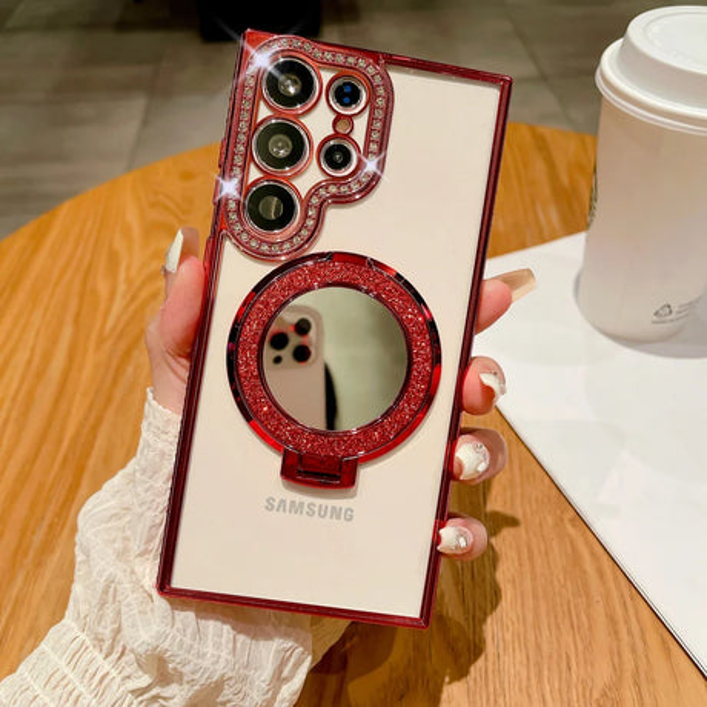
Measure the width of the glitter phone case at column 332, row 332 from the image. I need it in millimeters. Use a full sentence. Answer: The estimated width of the glitter phone case at column 332, row 332 is 78 millimeters.
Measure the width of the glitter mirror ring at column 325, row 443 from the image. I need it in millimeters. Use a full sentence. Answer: The estimated width of the glitter mirror ring at column 325, row 443 is 63 millimeters.
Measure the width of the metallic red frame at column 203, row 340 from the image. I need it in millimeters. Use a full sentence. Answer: The estimated width of the metallic red frame at column 203, row 340 is 78 millimeters.
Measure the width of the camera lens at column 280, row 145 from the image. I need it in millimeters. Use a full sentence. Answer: The estimated width of the camera lens at column 280, row 145 is 16 millimeters.
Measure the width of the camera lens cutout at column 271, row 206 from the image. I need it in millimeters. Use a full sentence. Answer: The estimated width of the camera lens cutout at column 271, row 206 is 16 millimeters.
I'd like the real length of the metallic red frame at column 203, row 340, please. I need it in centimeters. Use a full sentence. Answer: In the real world, the longest dimension of the metallic red frame at column 203, row 340 is about 16.5 centimeters.
